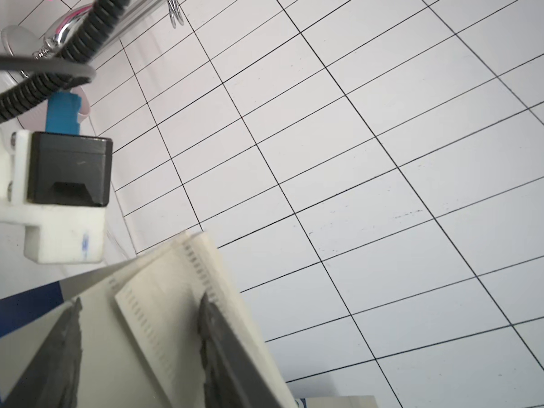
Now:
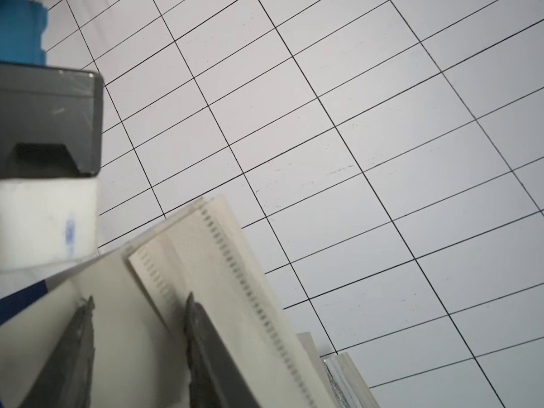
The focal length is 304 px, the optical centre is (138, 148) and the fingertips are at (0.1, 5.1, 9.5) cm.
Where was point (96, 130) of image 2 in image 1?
[106, 175]
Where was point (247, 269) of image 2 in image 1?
[229, 304]
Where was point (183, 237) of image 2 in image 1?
[166, 271]
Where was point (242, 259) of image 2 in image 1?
[224, 295]
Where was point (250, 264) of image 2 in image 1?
[233, 301]
